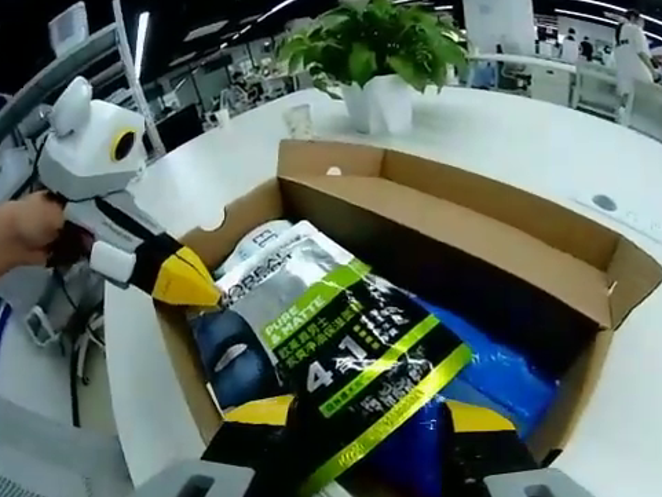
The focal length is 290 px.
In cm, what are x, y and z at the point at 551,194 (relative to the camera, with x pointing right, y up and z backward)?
(28.2, 7.6, -29.4)

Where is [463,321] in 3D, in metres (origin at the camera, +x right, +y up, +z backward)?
(0.074, -0.041, -0.147)

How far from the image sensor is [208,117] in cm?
464.5

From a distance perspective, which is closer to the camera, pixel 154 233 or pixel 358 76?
pixel 154 233

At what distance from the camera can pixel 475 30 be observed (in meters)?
3.42

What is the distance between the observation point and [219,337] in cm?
16.6

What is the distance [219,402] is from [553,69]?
3.23 m

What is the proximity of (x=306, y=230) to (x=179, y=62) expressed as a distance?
279.70 inches

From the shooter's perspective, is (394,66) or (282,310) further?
(394,66)

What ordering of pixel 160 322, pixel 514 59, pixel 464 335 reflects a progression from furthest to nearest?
1. pixel 514 59
2. pixel 160 322
3. pixel 464 335

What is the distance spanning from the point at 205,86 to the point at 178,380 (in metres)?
7.09

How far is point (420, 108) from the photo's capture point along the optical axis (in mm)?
707

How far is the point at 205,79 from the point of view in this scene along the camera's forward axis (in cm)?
535.2

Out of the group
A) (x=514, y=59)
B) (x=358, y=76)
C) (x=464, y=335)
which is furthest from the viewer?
(x=514, y=59)

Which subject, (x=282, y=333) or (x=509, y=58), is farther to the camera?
(x=509, y=58)

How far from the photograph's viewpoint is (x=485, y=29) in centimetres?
331.0

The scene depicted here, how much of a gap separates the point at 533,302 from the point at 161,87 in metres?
7.17

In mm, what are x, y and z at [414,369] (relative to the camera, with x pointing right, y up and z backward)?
(37, -54, -118)

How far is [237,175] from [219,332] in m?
0.50

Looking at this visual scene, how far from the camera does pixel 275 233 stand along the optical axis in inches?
9.71

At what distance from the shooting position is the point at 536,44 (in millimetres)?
3091

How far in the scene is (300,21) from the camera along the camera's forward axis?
17.204 ft

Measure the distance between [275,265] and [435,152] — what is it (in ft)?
1.22
